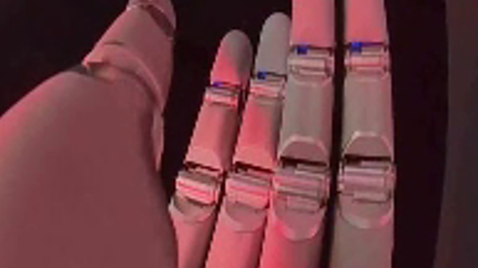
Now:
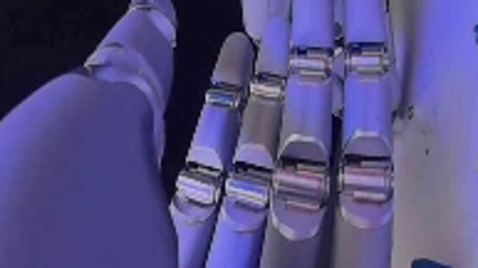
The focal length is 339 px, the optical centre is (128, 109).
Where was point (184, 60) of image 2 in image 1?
hidden
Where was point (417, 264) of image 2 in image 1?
out of view
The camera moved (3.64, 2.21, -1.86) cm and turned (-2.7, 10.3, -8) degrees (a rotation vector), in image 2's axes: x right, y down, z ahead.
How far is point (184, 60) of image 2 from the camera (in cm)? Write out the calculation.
In image 1: hidden, so can't triangulate
Estimated depth ≈ 61.0 cm
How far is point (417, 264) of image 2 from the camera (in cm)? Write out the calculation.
In image 1: out of view, so can't triangulate
Estimated depth ≈ 11.6 cm
